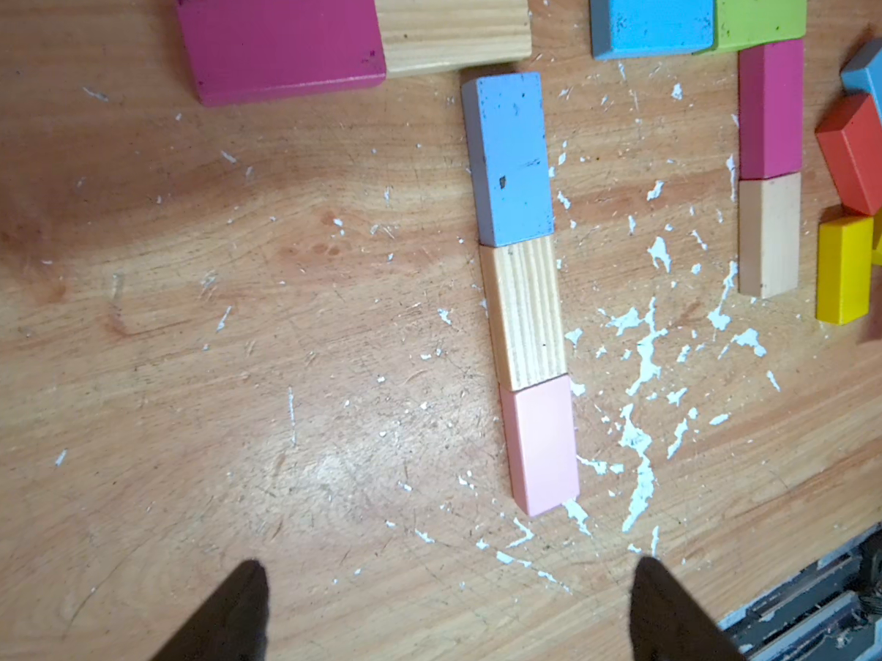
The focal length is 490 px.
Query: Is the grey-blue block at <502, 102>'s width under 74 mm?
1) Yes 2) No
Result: 1
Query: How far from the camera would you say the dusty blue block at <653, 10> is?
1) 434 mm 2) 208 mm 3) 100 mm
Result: 2
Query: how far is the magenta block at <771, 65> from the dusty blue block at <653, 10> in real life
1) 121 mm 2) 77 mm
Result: 2
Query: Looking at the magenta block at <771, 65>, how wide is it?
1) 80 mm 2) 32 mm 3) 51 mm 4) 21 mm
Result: 2
